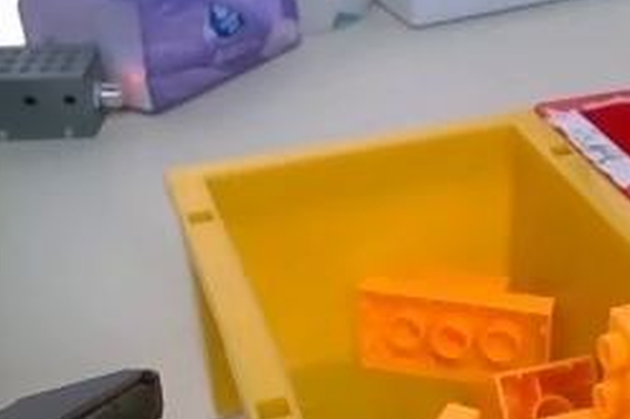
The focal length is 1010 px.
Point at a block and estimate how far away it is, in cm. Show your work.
Pixel: (420, 328)
Edges: (359, 325), (549, 338)
Apparent size = √((549 - 359)² + (338 - 325)²) = 190 px
Physical size ≈ 6.2 cm
Depth = focal length × physical size / apparent size = 1010 × 6.2 / 190 = 33.0 cm
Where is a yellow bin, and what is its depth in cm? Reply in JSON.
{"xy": [494, 196], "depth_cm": 32.2}
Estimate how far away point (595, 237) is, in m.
0.27
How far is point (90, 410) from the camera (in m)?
0.09
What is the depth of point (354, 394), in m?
0.32
